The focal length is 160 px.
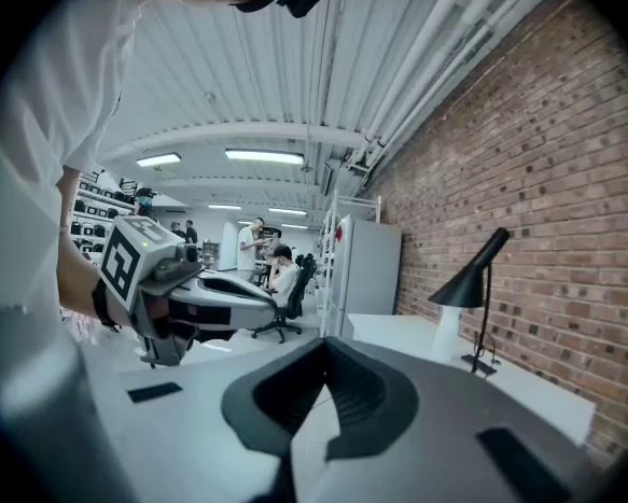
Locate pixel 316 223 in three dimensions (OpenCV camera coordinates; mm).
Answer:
(55, -778, 4442)

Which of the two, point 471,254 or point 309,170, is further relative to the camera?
point 309,170

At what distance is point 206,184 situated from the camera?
3821mm

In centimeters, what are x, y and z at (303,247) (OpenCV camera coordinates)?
(-30.2, -12.0, 450.0)

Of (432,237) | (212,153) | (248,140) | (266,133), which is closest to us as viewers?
(432,237)

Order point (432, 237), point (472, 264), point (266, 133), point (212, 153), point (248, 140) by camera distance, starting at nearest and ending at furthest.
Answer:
point (472, 264), point (432, 237), point (266, 133), point (248, 140), point (212, 153)

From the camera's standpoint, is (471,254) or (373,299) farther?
(373,299)

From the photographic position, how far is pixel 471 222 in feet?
2.33

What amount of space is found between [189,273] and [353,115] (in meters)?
2.37

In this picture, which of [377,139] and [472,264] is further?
[377,139]

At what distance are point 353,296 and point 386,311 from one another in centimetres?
38.0

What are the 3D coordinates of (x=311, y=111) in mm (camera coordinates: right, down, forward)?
(-58, -1773, 1682)

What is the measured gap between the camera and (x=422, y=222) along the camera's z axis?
3.932 ft

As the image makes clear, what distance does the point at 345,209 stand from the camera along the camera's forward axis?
84.31 inches

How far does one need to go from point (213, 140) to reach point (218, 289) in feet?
11.16

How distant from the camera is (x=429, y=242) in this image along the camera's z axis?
1.10 metres

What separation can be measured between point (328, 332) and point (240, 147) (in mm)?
3316

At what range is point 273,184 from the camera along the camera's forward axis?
12.619ft

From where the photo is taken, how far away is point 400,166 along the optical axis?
162.9 cm

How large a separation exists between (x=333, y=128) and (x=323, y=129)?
13.8cm

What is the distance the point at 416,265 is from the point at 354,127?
194.9cm

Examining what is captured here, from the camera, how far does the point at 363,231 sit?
4.607 feet

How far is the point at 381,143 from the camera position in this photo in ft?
5.12
